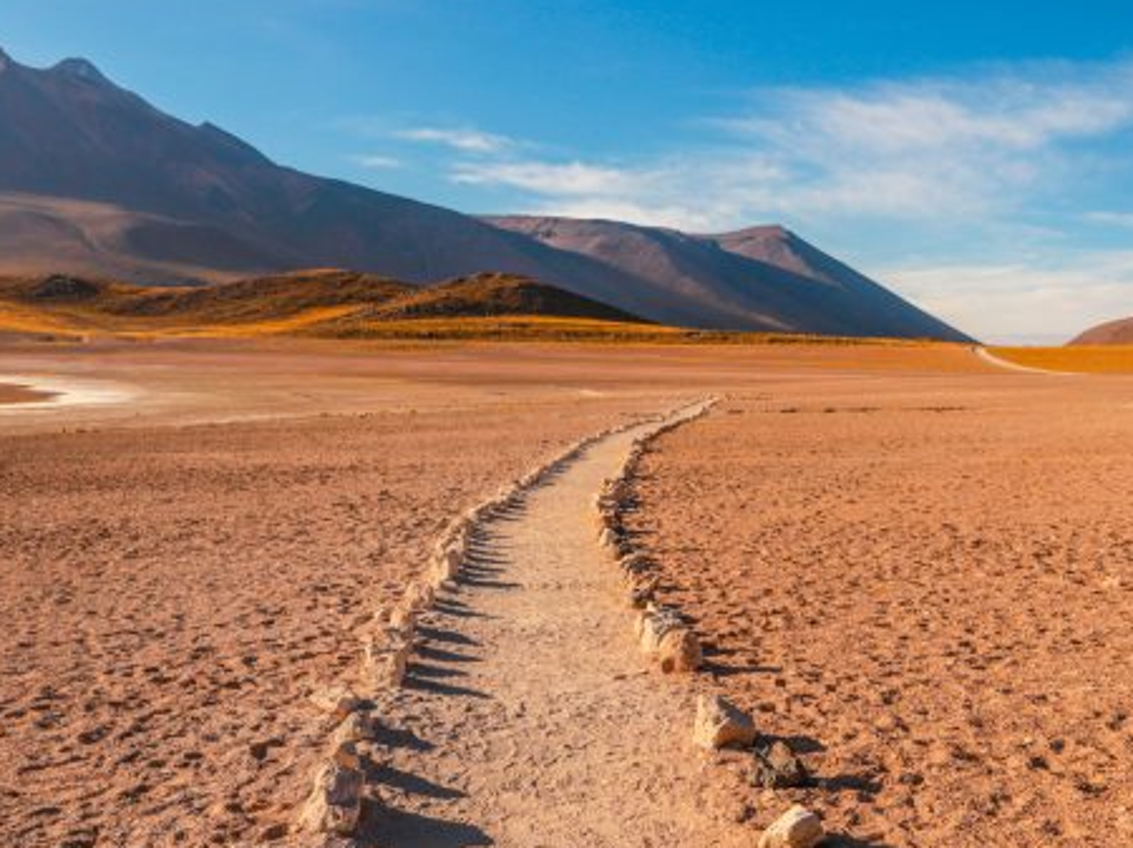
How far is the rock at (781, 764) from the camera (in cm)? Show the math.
Edge pixels: (752, 776), (810, 776)
Physical size ≈ 28.9 cm
Size in the image = 810 − 752 = 58 px
Focal length ≈ 1160 px
Distance from the camera = focal length × physical size ÷ size in the image = 1160 × 28.9 ÷ 58 = 578.0 cm
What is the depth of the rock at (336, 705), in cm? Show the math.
Edge pixels: (320, 713), (353, 690)
Physical size ≈ 24.3 cm
Size in the image = √((353 − 320)² + (713 − 690)²) = 40 px
Distance from the camera = focal length × physical size ÷ size in the image = 1160 × 24.3 ÷ 40 = 704.7 cm
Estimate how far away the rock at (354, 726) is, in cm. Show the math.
Edge pixels: (333, 728), (376, 728)
Physical size ≈ 24.2 cm
Size in the image = 376 − 333 = 43 px
Distance from the camera = focal length × physical size ÷ size in the image = 1160 × 24.2 ÷ 43 = 652.8 cm
